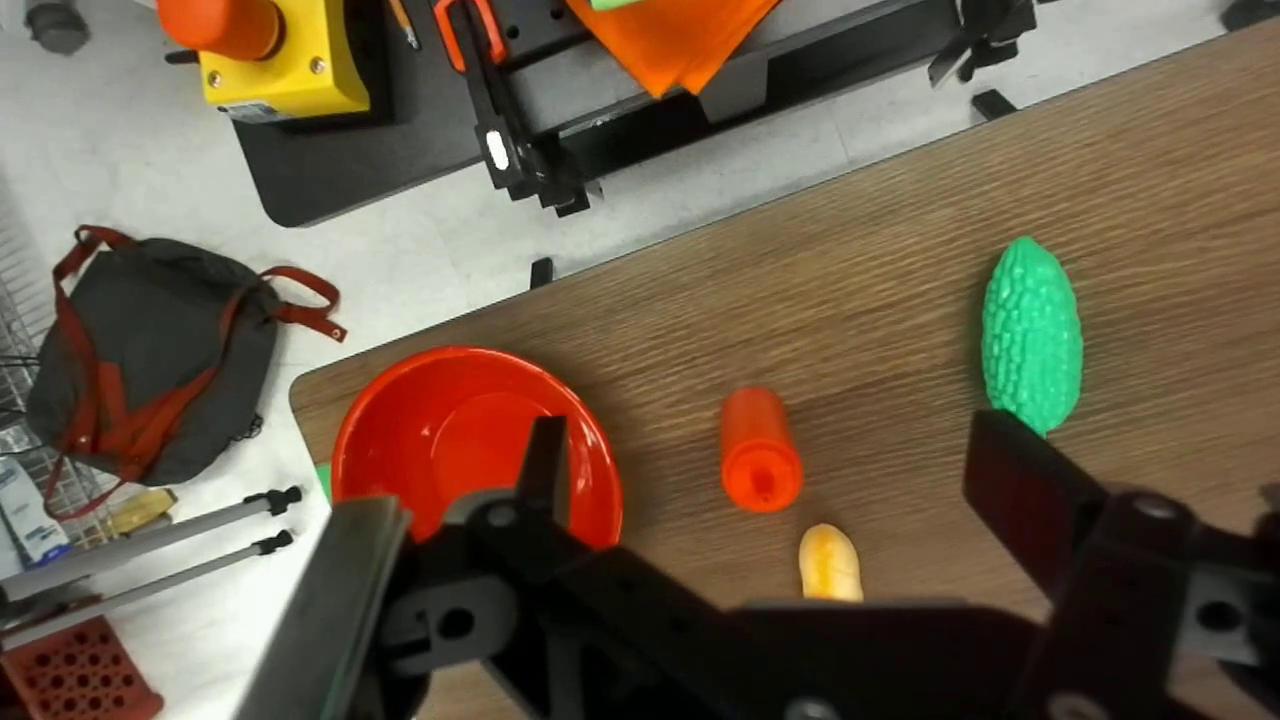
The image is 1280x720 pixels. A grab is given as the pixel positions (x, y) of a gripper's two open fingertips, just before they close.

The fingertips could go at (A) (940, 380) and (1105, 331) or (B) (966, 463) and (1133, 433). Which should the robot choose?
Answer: A

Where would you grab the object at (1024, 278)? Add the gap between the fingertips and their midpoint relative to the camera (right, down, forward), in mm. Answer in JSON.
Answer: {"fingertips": [[954, 330], [1088, 327]], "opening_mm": 61, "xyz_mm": [185, -16, 359]}

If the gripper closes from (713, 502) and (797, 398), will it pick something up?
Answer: Yes

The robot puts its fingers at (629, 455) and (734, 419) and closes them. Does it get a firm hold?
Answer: No

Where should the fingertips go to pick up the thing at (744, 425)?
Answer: [[703, 445], [822, 452]]

